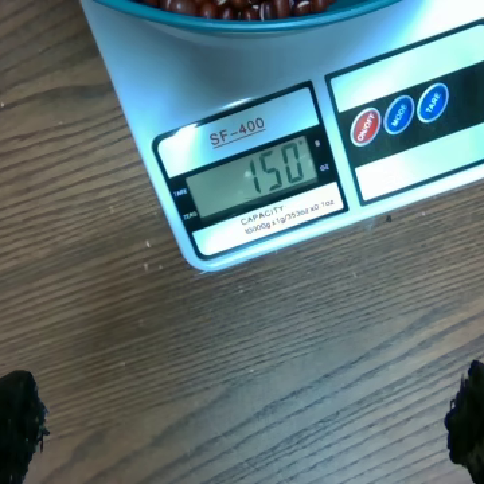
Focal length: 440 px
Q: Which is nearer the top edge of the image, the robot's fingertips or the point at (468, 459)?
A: the robot's fingertips
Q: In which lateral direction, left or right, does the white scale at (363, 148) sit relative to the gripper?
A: right
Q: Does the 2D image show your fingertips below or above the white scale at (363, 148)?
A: below
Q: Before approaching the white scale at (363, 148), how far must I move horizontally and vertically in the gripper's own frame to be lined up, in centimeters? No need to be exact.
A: right: 4 centimeters and up: 3 centimeters
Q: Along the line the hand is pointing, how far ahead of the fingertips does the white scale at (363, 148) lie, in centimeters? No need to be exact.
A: 11 centimeters
